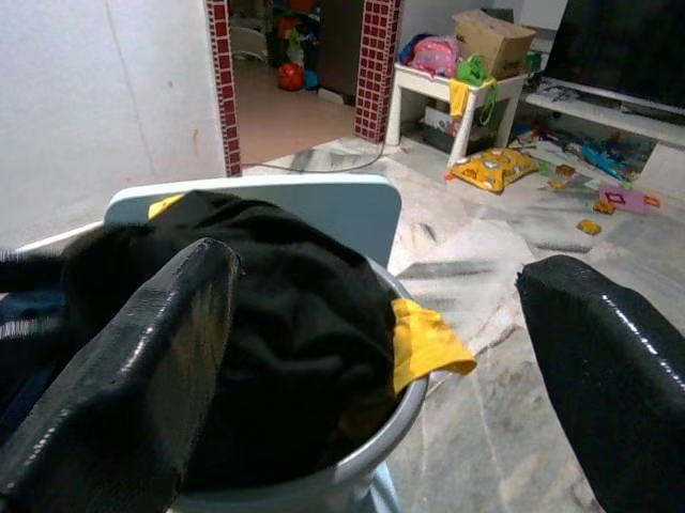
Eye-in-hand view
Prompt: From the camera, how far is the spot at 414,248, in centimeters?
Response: It's roughly 143.4 centimeters from the lens.

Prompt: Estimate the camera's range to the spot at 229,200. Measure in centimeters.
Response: The spot at 229,200 sits about 39.1 centimeters away.

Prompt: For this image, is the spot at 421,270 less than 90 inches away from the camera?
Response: yes

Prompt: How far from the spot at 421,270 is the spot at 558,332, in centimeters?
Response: 127.9 centimeters

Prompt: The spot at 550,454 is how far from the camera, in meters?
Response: About 0.903 meters.

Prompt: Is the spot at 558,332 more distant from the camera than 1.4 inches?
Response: yes

